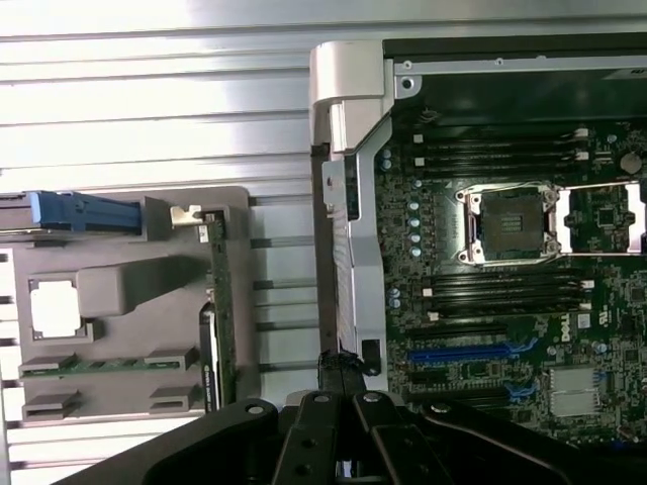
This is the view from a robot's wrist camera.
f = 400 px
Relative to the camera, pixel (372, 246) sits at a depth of 220 mm.
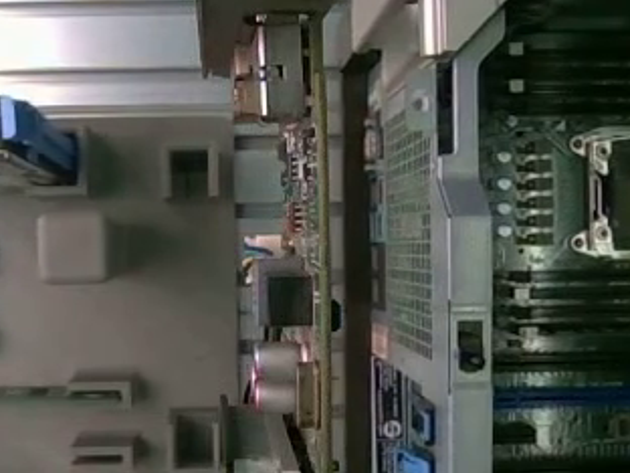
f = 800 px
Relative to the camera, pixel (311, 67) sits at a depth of 127 mm.
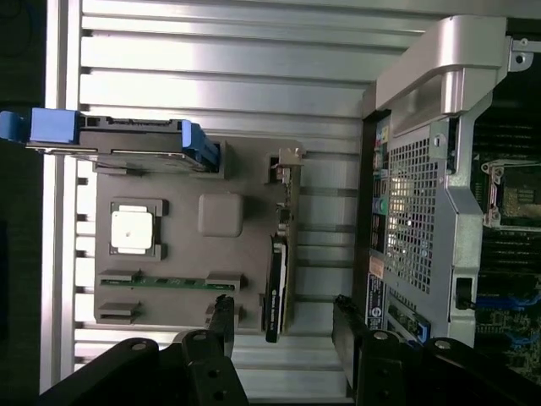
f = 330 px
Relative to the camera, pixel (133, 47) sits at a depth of 359 mm.
